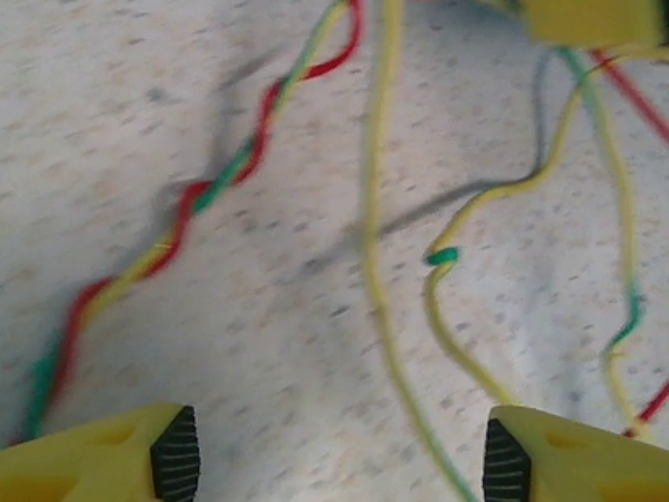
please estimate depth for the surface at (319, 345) About 15.2 centimetres from the camera.
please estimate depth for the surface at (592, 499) About 6.8 centimetres from the camera.
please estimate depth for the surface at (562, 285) About 19.8 centimetres from the camera.
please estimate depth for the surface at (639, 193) About 22.9 centimetres from the camera.
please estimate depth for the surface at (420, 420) About 16.1 centimetres from the camera.
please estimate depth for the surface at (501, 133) About 20.2 centimetres from the camera.
